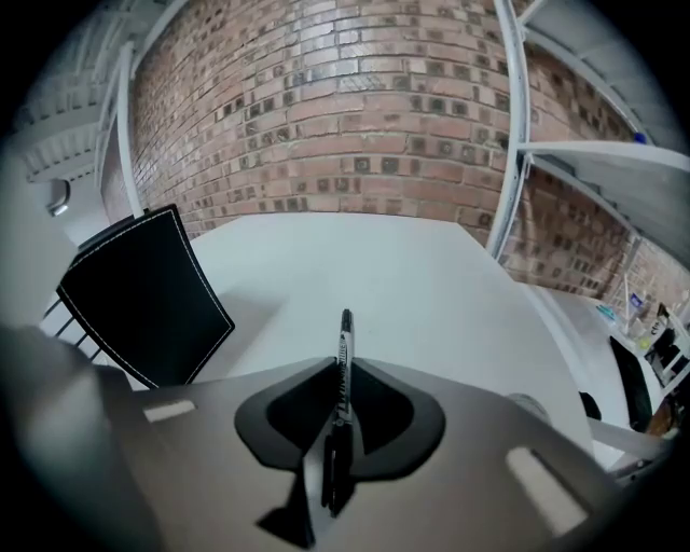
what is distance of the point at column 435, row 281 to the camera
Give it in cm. 21.8 cm.
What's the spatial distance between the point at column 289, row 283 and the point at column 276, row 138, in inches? 21.2 in.
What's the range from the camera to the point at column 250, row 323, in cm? 16.4 cm.
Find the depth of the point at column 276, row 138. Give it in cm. 42.9 cm.
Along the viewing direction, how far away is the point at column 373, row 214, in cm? 50.4 cm.
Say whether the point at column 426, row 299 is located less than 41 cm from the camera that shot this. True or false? True.
